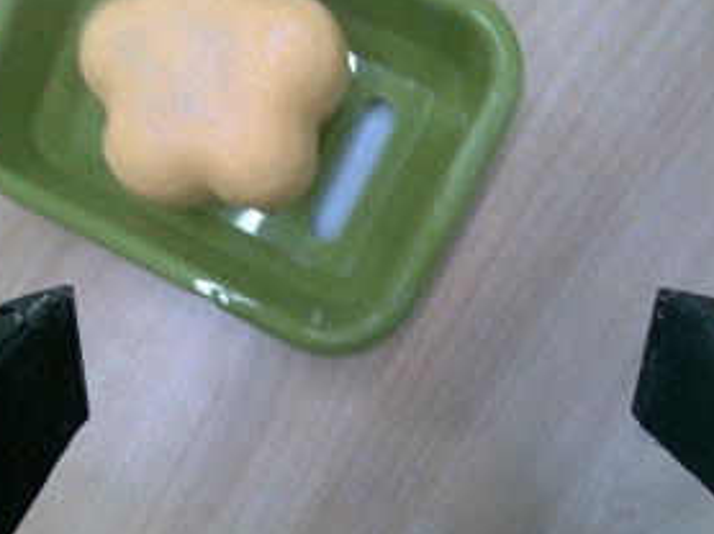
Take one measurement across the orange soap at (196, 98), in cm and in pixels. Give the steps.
Real size ~ 5.5 cm
Edges: (98, 98), (342, 98)
Size in pixels = 342 - 98 = 244 px
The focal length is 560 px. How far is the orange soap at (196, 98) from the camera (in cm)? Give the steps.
Depth = focal length * real size / size in pixels = 560 * 5.5 / 244 = 12.6 cm
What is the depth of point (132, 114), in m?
0.121
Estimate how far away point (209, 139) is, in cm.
11.9
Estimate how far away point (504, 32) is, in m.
0.119
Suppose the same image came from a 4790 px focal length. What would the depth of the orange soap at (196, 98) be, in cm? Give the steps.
Depth = focal length * real size / size in pixels = 4790 * 5.5 / 244 = 108.0 cm
